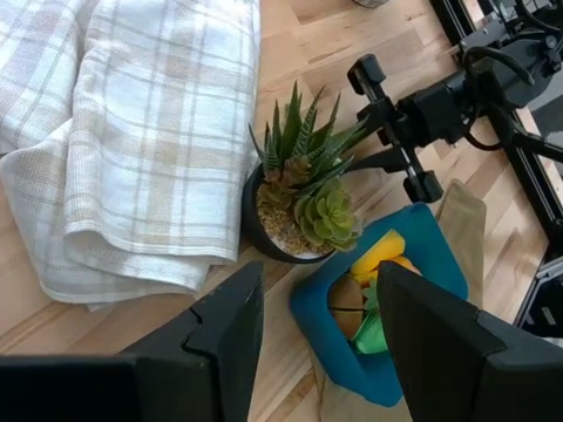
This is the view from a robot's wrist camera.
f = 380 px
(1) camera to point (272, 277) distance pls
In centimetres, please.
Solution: 36.7 centimetres
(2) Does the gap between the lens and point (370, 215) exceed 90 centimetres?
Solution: no
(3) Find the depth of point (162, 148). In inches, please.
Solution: 12.3 inches
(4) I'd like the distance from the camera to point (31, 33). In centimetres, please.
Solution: 27.9 centimetres
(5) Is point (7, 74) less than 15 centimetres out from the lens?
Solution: no
